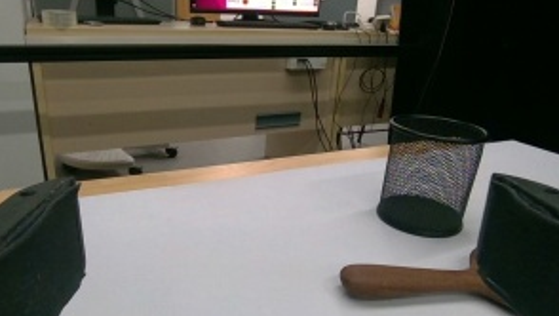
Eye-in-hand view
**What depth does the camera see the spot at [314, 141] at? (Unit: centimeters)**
approx. 191.6 cm

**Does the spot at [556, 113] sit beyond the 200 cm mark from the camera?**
no

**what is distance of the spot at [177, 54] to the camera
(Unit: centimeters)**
approx. 114.8 cm

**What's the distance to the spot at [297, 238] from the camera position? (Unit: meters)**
approx. 0.381 m

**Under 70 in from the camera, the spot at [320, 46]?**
yes

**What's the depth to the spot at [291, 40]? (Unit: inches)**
approx. 60.1 in

